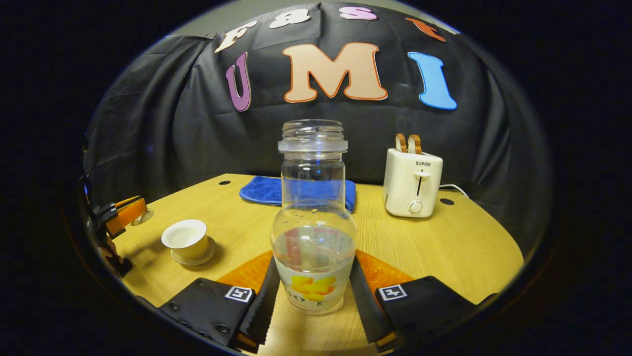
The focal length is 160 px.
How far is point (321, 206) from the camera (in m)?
0.093
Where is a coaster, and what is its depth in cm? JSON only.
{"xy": [211, 252], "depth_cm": 19.2}
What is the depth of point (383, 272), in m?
0.092
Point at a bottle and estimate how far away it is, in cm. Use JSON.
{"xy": [312, 236], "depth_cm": 9.1}
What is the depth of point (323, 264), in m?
0.088
